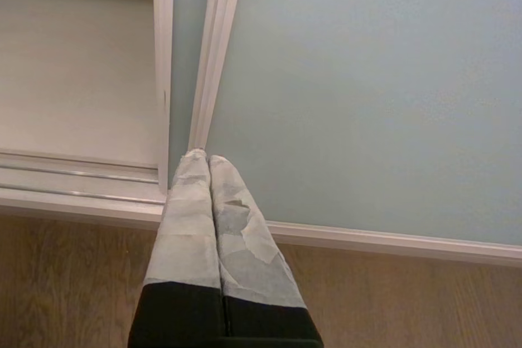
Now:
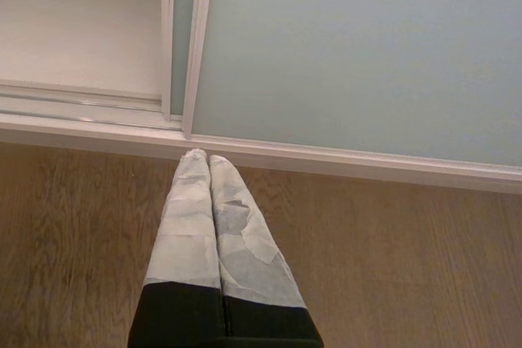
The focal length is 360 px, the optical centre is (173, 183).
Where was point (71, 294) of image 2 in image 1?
out of view
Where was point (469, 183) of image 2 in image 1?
[495, 257]
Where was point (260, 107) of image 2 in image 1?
[269, 197]
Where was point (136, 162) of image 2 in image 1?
[130, 236]
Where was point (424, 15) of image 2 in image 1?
[467, 132]
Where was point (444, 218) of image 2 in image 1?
[468, 295]
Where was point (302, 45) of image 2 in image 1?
[320, 152]
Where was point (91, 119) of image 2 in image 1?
[81, 193]
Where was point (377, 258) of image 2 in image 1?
[395, 344]
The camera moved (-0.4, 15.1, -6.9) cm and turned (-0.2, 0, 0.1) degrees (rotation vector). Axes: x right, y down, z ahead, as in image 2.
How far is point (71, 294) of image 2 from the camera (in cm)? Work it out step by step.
Same point in image 1: out of view, so can't triangulate
Estimated depth ≈ 68.3 cm
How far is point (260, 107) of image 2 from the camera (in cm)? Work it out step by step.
Same point in image 1: (269, 197)
Lens distortion: small
Corrected for the turn = (269, 197) rotated by (0.2, 0, -0.1) degrees = (269, 196)
Parallax in y = 196 − 107 = 89 px
Pixels from centre = 196 − 183 = 13 px
Depth = (focal length × move down − pixels from centre × move ahead) ÷ parallax = (360 × 15.1 − 13 × (-6.9)) ÷ 89 = (5436 − (-89.7)) ÷ 89 = 5525.7 ÷ 89 = 62.1 cm
